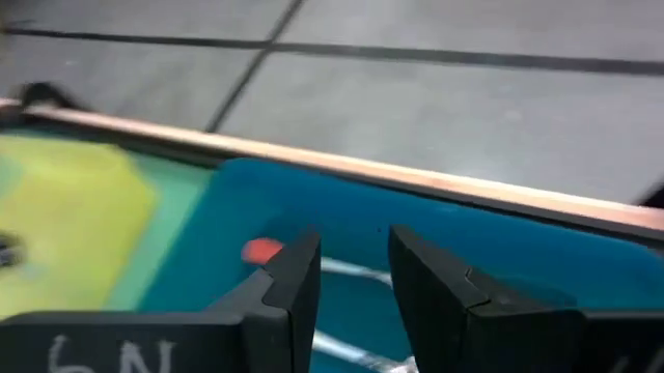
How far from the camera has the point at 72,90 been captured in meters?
2.192

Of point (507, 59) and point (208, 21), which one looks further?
point (208, 21)

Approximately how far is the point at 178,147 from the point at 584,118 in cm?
130.5

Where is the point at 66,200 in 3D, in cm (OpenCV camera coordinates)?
(-29.2, 1.9, 37.0)

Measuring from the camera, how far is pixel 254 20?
200.0 centimetres

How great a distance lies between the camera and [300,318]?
62 millimetres

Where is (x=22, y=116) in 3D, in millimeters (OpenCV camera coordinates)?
(-407, -88, 440)

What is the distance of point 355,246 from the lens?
0.251m

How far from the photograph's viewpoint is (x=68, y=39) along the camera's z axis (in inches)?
102.50

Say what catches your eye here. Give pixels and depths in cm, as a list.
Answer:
- yellow-green bin [77, 211]: 35.6 cm
- blue bin [581, 270]: 17.4 cm

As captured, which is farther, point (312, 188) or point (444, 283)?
point (312, 188)

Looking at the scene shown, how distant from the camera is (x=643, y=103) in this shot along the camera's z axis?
3.633 ft

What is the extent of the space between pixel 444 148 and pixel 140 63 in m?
1.948

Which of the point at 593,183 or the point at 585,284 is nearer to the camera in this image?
the point at 585,284

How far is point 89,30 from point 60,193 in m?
2.929

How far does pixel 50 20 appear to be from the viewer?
9.446 feet

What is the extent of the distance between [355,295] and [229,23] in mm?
2212

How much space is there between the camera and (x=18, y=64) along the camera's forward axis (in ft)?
8.593
